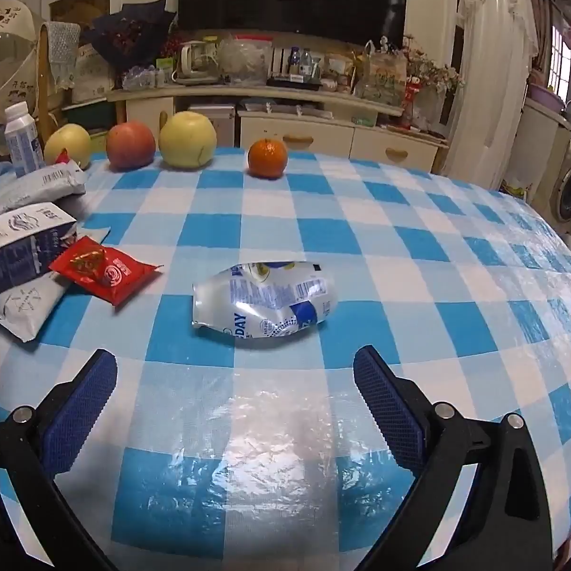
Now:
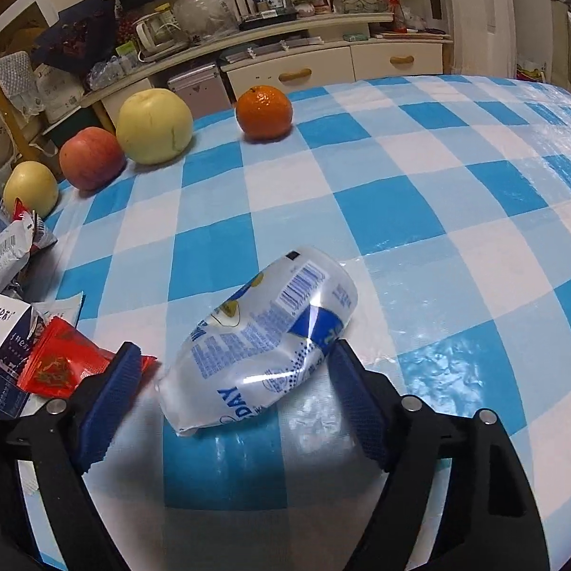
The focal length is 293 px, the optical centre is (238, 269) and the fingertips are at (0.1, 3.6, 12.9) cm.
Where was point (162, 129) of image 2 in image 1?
[196, 146]
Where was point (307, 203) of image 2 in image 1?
[279, 219]
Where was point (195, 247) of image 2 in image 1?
[201, 223]
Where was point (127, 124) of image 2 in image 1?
[172, 132]
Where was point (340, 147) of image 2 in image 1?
[311, 195]
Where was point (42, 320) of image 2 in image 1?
[75, 235]
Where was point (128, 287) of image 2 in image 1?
[145, 233]
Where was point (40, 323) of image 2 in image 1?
[73, 236]
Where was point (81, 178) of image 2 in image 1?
[120, 156]
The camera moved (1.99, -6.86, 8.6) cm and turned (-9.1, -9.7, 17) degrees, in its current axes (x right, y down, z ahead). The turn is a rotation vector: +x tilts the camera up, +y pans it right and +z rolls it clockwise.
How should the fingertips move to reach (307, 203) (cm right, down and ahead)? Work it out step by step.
In image 1: (279, 219)
Lens distortion: small
With the camera's turn undone = (279, 219) rotated by (9.1, 9.7, -17) degrees = (308, 149)
Disparity in y = 149 - 203 = -54 px
Pixels from centre = 149 - 269 = -120 px
Depth = (focal length * move down - pixels from centre * move ahead) / disparity = (293 * (-6.86) - (-120) * 8.6) / (-54) = (-2009.98 - (-1032)) / (-54) = -977.98 / (-54) = 18.1 cm
Right of the camera ≈ 4.4 cm
Down from the camera ≈ -4.2 cm
Offset = (right, down, depth) - fingertips = (4.4, -4.2, 18.1) - (0.1, 3.6, 12.9) = (4.3, -7.8, 5.2) cm
Would closing now pinch that exact spot? no
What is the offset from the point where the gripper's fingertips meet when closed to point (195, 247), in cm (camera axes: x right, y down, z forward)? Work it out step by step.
In image 1: (201, 223)
Lens distortion: small
With the camera's turn undone = (201, 223) rotated by (9.1, 9.7, -17) degrees = (231, 181)
Disparity in y = 181 - 247 = -66 px
Pixels from centre = 181 - 269 = -88 px
Depth = (focal length * move down - pixels from centre * move ahead) / disparity = (293 * (-6.86) - (-88) * 8.6) / (-66) = (-2009.98 - (-756.8)) / (-66) = -1253.18 / (-66) = 19.0 cm
Right of the camera = (x - centre x) * depth / focal length = (195 - 238) * 19.0 / 293 = -2.8 cm
Down from the camera = (y - centre y) * depth / focal length = (247 - 269) * 19.0 / 293 = -1.4 cm
Offset = (right, down, depth) - fingertips = (-2.8, -1.4, 19.0) - (0.1, 3.6, 12.9) = (-2.9, -5.0, 6.1) cm
Would closing now pinch that exact spot? no
